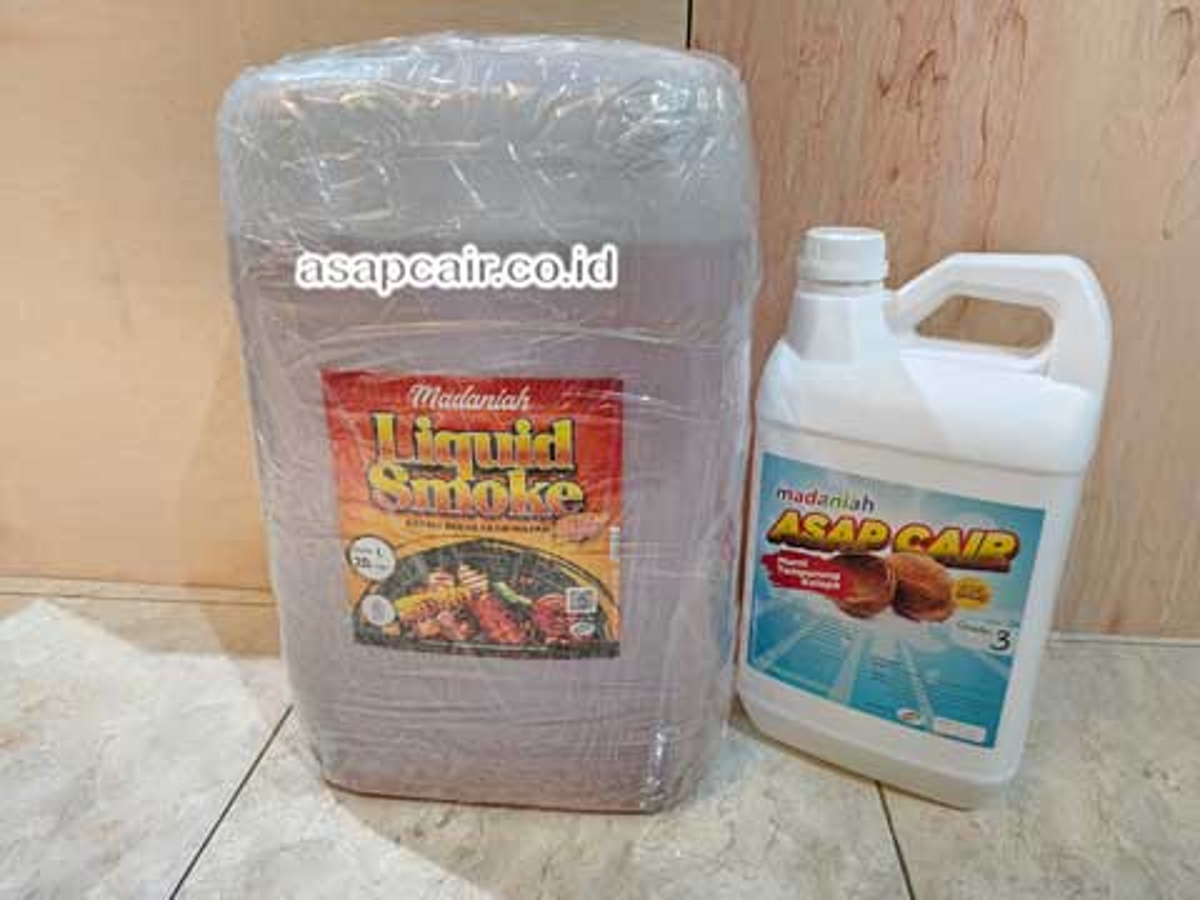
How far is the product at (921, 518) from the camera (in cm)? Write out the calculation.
Endpoints: (972, 252), (848, 772)
Real span ≈ 33.3 cm
Apparent span = sqrt((972 - 848)^2 + (772 - 252)^2) = 535 px
Focal length ≈ 800 px
Distance = focal length * real span / apparent span = 800 * 33.3 / 535 = 49.8 cm
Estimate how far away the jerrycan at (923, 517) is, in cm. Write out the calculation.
Endpoints: (980, 254), (859, 776)
Real span ≈ 33.4 cm
Apparent span = sqrt((980 - 859)^2 + (776 - 254)^2) = 536 px
Distance = focal length * real span / apparent span = 800 * 33.4 / 536 = 49.9 cm
